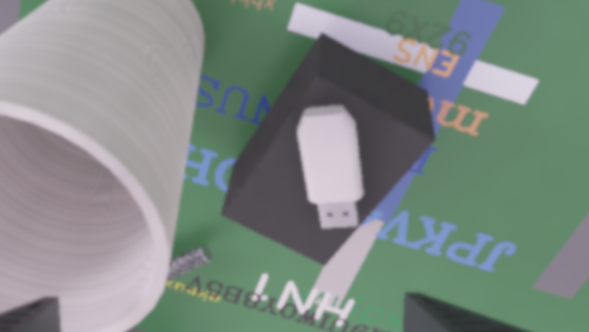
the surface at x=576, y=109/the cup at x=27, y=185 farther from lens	the surface at x=576, y=109
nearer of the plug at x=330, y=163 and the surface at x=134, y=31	the surface at x=134, y=31
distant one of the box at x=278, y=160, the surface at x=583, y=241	the surface at x=583, y=241
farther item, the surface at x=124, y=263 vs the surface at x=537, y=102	the surface at x=537, y=102
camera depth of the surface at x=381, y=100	224 mm
